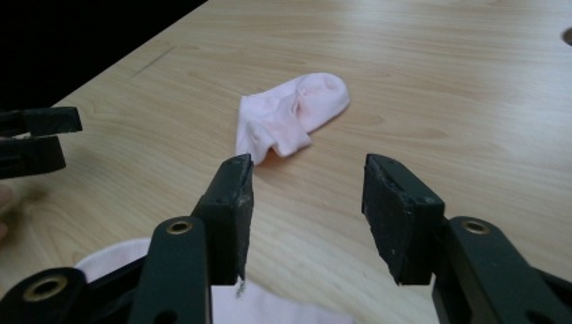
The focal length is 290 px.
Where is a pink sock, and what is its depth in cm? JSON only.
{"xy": [282, 112], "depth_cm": 26.2}
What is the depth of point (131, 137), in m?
0.318
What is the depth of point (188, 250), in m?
0.062
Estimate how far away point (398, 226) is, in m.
0.078
